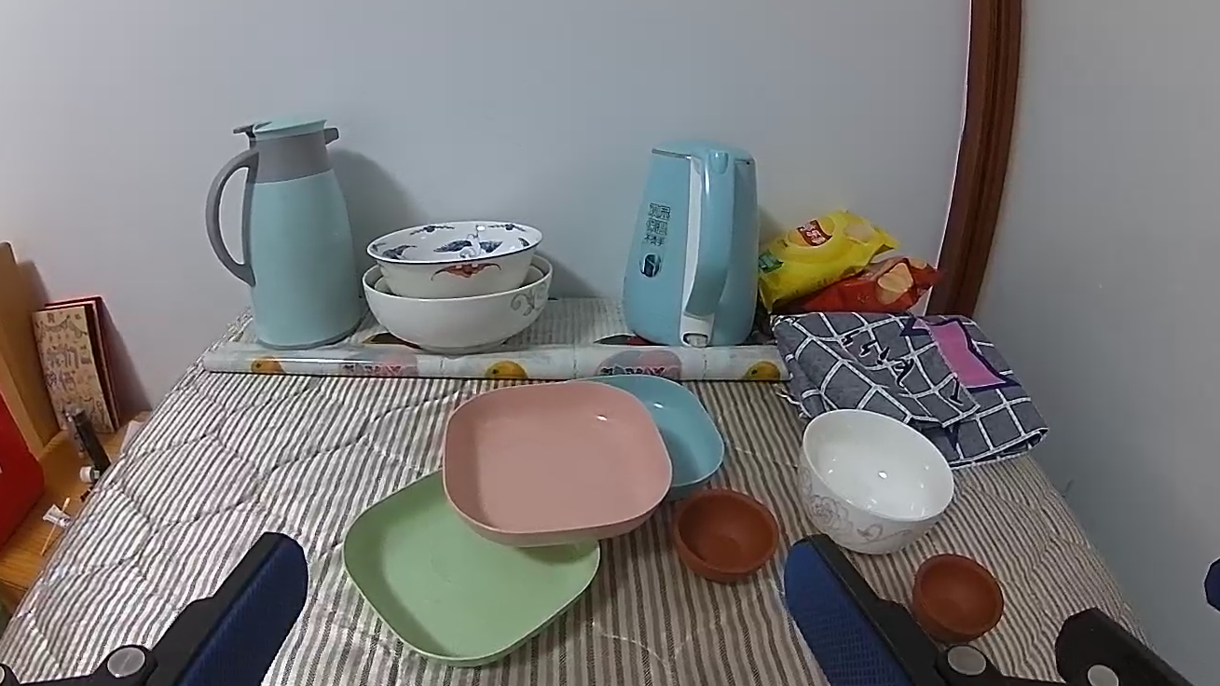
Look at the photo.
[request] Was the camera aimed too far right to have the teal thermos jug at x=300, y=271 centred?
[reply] yes
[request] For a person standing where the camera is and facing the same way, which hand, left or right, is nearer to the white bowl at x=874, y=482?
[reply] right
